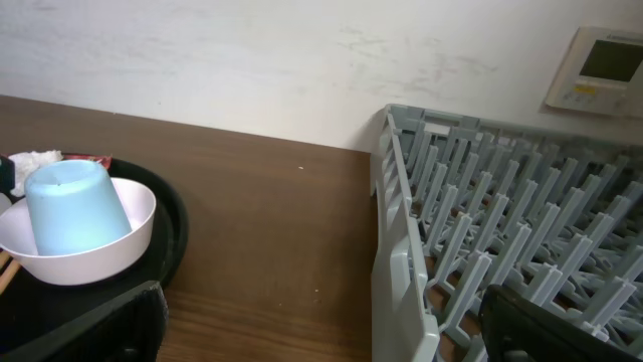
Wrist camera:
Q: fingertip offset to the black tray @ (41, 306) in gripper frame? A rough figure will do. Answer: It needs 23 centimeters to the left, 13 centimeters down and 12 centimeters forward.
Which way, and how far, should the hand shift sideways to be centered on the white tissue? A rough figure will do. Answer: Roughly 34 centimeters to the left for the white tissue.
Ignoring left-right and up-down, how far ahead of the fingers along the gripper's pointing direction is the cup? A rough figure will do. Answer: About 16 centimeters.
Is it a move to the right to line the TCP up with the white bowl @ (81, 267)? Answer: no
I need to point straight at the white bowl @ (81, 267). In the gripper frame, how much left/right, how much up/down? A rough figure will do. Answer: To line the gripper up with the white bowl @ (81, 267) in its own frame, it should move 20 centimeters to the left and 11 centimeters down.
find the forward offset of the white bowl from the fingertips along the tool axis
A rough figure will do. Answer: Roughly 14 centimeters.
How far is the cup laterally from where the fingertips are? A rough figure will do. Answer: 20 centimeters to the left.
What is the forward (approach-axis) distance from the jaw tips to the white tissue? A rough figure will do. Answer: Around 28 centimeters to go.
